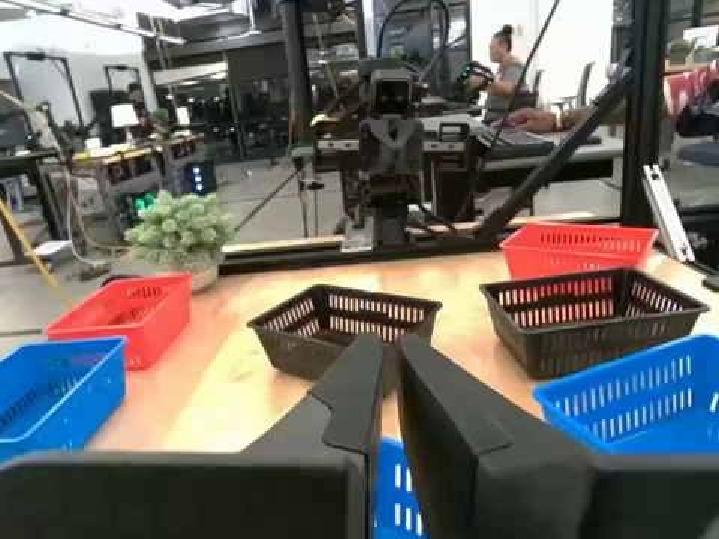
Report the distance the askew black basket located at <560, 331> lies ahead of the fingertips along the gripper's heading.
25.2cm

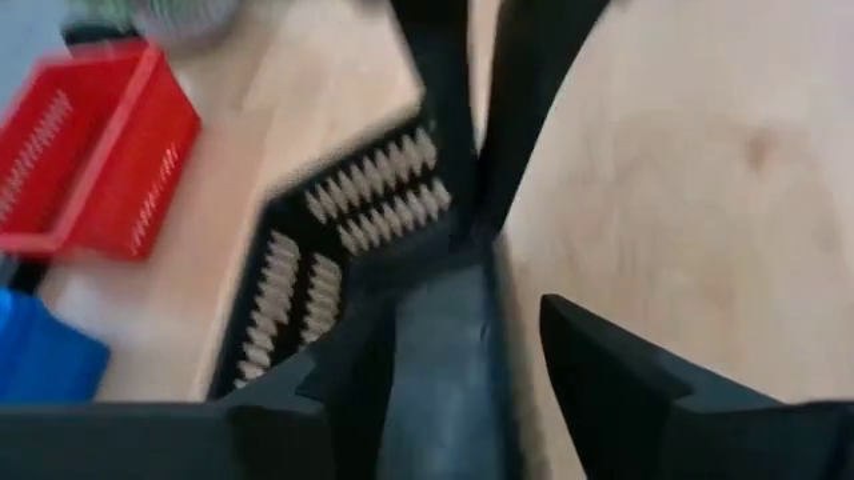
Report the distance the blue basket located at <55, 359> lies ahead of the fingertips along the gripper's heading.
9.9cm

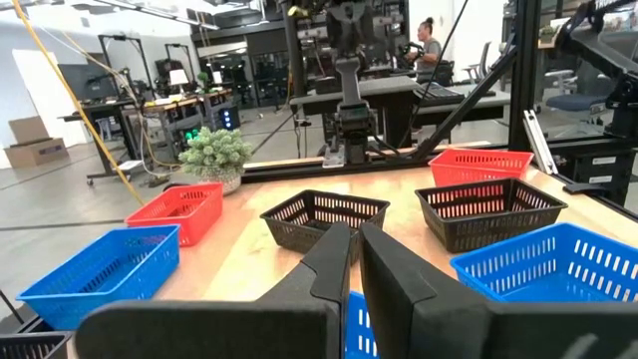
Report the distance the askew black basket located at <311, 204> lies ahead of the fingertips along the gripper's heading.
39.8cm

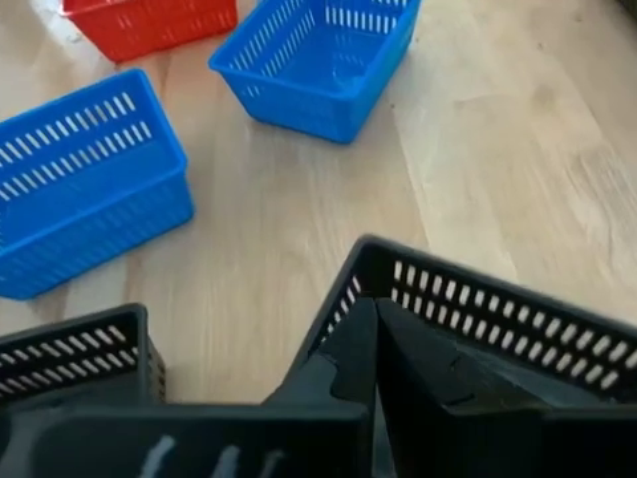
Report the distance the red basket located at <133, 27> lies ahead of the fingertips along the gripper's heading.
31.8cm

